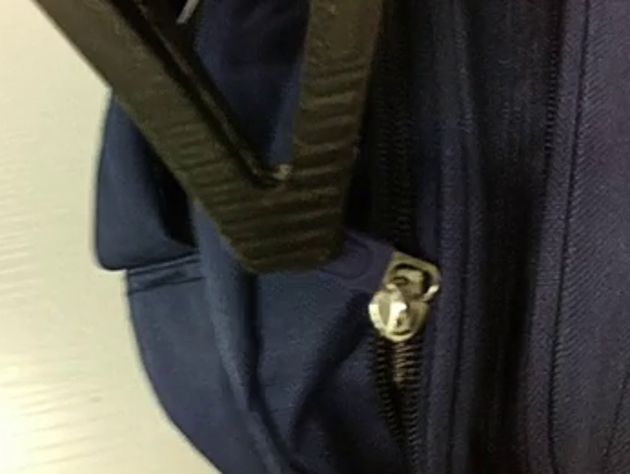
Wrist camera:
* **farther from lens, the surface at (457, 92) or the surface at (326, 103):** surface at (457, 92)
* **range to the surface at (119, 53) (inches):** 3.4
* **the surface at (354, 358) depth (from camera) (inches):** 4.9
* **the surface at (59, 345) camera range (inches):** 8.2
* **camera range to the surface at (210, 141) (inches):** 3.8
